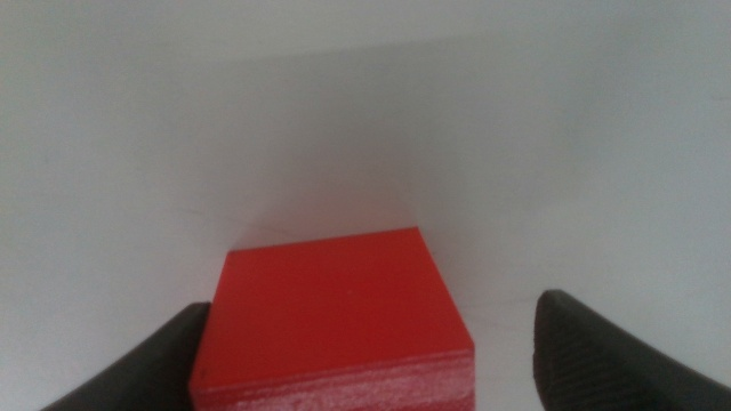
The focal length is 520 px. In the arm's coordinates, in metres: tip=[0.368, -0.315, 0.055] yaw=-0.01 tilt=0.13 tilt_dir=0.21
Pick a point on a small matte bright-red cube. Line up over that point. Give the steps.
Small matte bright-red cube: pixel (336, 335)
Where the gripper would land: (387, 332)
Error right in the image ≈ -0.012 m
Error up in the image ≈ 0.012 m
Image right, in the arm's axes = (cos(yaw), sin(yaw)) = (cos(-0.01), sin(-0.01)) = (1.000, -0.010)
Image up, in the arm's axes = (-sin(yaw), cos(yaw)) = (0.010, 1.000)
Move = error right × image right + error up × image up = -0.012 × (1.000, -0.010) + 0.012 × (0.010, 1.000) = (-0.012, 0.012) m
Target = tip + move = (0.368, -0.315) + (-0.012, 0.012) = (0.356, -0.303) m
Distance to move = √((-0.012)² + 0.012²) = 0.017 m
Lined up before moving (within 0.02 m)? 0.017 < 0.02, so yes
